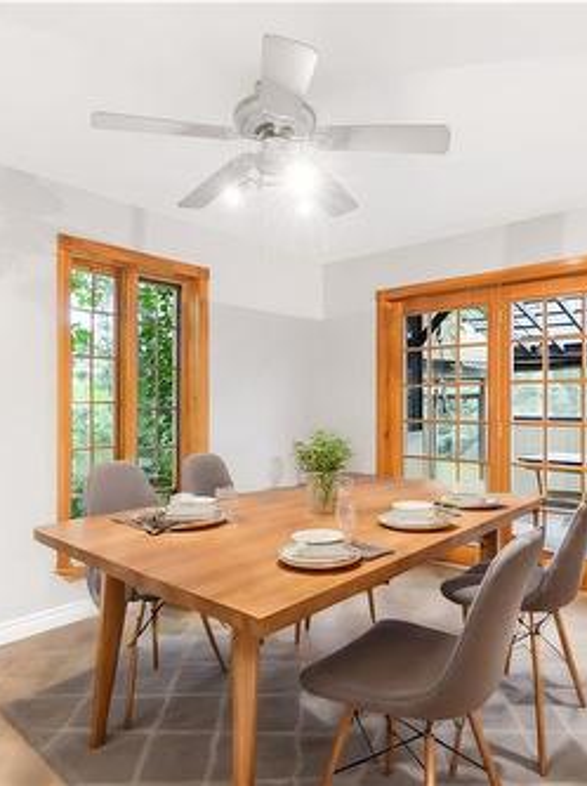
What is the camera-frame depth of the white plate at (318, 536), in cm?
161.0
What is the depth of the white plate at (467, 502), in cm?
225.4
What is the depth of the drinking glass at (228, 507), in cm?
234.0
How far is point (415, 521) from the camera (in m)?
1.922
